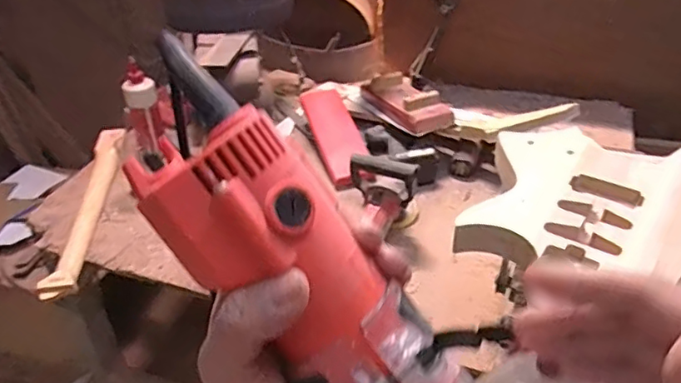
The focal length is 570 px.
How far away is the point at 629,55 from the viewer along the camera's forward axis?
1.499 metres

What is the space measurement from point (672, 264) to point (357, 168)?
21.77 inches

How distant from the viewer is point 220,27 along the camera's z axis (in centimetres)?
128.4

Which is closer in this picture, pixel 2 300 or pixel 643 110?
pixel 643 110

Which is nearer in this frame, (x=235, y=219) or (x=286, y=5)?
(x=235, y=219)

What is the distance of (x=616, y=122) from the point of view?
1.361 m

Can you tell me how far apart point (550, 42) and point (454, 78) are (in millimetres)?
267

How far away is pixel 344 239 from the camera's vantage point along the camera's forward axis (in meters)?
0.260

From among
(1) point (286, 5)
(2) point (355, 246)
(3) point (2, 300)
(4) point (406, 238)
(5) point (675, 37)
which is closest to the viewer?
(2) point (355, 246)

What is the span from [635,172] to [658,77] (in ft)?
3.206

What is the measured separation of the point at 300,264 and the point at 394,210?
0.792m

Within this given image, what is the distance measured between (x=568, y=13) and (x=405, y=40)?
43.2 centimetres

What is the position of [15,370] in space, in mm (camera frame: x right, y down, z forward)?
(-1002, 550, 1749)

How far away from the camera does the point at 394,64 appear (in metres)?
1.629

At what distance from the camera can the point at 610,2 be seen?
4.712 ft

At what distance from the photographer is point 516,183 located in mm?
697

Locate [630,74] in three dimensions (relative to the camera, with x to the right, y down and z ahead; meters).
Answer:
(0.777, -0.313, 1.521)

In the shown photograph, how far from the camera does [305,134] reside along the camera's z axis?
1.359 metres

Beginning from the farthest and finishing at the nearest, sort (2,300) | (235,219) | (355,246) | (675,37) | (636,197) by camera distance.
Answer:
(2,300) > (675,37) > (636,197) > (355,246) > (235,219)

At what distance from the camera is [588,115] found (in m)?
1.412

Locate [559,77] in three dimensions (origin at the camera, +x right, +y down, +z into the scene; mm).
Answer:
(596, -310, 1548)

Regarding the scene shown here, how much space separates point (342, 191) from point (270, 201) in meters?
0.945

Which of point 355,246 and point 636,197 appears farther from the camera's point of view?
point 636,197
